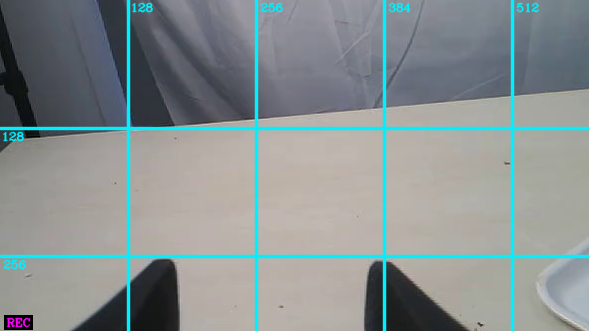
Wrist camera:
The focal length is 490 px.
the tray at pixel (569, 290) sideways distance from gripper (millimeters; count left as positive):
-213
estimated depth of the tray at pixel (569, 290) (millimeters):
354
